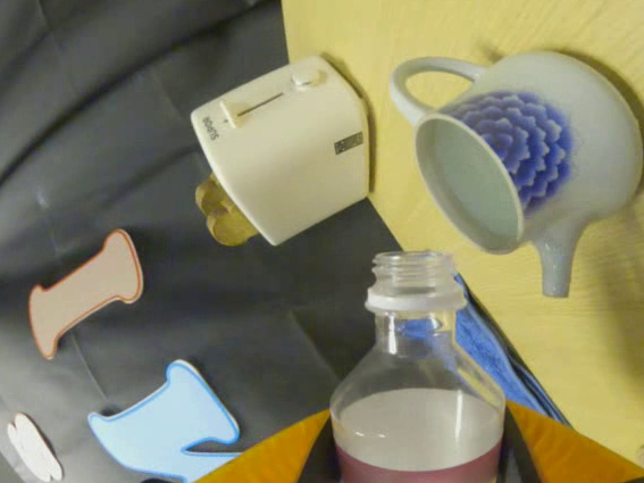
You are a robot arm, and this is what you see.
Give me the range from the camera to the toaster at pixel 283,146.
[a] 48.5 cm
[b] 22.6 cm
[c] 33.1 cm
[c] 33.1 cm
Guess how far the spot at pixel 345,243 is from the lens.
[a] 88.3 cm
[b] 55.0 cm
[b] 55.0 cm
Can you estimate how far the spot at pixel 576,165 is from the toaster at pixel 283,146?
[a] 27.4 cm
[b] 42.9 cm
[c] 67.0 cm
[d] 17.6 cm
[a] 27.4 cm
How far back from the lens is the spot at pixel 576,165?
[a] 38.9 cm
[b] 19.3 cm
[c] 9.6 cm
[c] 9.6 cm
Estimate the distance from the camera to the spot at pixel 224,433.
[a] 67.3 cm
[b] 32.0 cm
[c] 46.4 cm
[c] 46.4 cm
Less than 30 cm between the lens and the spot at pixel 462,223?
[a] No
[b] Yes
[b] Yes
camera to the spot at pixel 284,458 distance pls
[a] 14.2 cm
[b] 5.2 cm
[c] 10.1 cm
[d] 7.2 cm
[c] 10.1 cm
